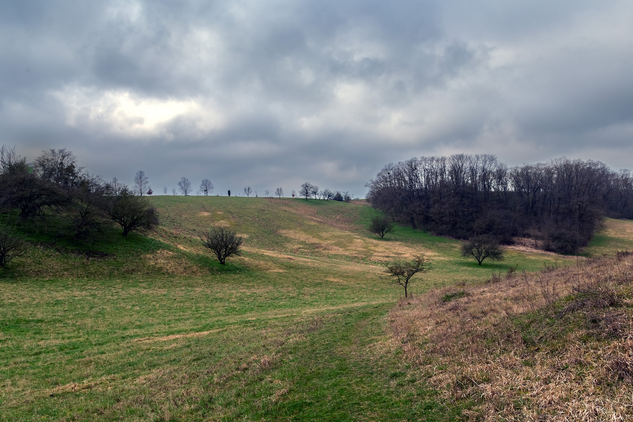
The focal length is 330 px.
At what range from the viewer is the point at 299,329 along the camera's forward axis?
16936 millimetres

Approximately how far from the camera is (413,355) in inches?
395

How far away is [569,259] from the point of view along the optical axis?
61534 millimetres

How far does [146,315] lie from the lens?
80.9ft

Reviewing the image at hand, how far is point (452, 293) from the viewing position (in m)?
18.4

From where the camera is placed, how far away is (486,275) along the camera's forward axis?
45.7 meters

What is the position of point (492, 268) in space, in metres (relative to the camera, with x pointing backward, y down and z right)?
(-54.69, 10.15, 30.58)

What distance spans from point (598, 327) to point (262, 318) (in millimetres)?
19133

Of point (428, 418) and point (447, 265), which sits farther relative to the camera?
point (447, 265)

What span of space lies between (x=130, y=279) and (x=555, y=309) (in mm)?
38709

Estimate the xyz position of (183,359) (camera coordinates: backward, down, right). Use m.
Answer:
(-13.98, 6.39, -5.64)

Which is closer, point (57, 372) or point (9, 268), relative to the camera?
point (57, 372)

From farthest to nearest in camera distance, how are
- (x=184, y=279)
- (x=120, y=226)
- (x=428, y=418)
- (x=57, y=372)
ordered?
(x=120, y=226), (x=184, y=279), (x=57, y=372), (x=428, y=418)

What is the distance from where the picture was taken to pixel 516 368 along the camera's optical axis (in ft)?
24.1

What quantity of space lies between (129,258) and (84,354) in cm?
2820

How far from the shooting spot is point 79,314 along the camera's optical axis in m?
23.9

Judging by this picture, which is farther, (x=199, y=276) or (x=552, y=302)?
(x=199, y=276)

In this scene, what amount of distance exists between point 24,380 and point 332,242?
202 ft

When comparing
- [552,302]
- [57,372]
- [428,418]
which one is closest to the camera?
[428,418]

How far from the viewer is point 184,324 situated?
2189 cm

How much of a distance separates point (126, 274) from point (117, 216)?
12622mm

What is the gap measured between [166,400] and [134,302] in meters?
21.9

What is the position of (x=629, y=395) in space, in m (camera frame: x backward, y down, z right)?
(-5.22, 3.21, 5.42)
